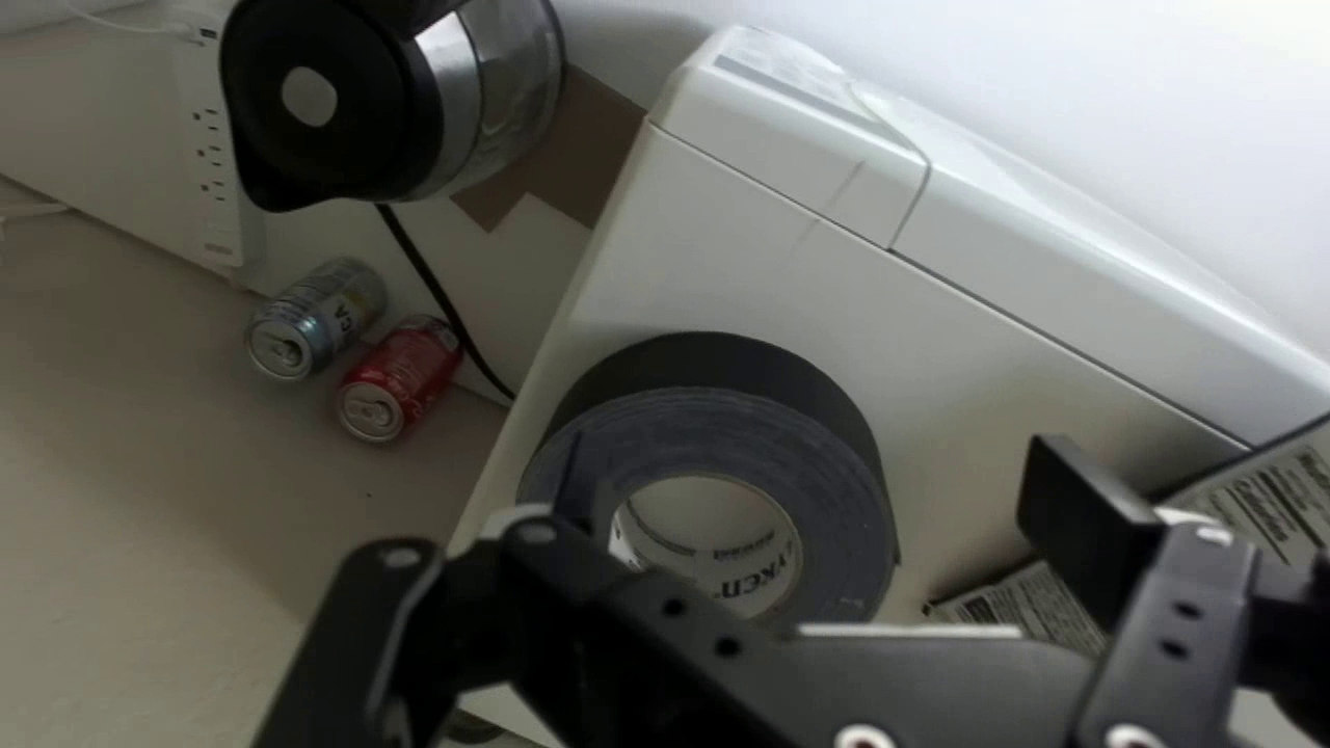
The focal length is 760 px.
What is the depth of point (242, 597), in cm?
48.5
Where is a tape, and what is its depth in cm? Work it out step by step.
Location: (741, 481)
Endpoints: (565, 394), (896, 541)
Size in the image = √((896 − 565)² + (541 − 394)²) = 362 px
Real size ≈ 14.1 cm
Depth = focal length × real size ÷ size in the image = 760 × 14.1 ÷ 362 = 29.6 cm
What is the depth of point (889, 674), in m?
0.09
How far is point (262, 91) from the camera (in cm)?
38.1
